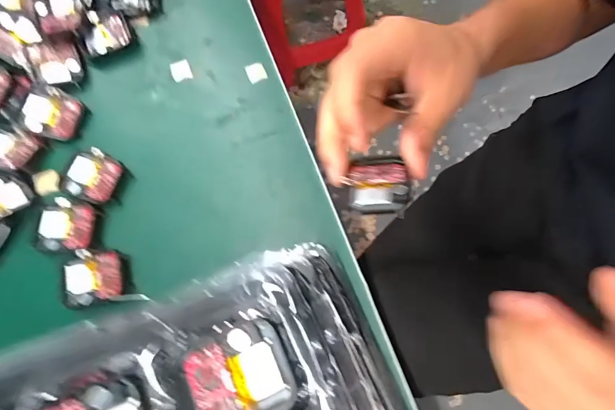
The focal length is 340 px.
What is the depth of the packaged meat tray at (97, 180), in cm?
26.6
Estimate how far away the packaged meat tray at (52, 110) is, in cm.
27.4
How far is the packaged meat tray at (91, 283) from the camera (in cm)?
24.7
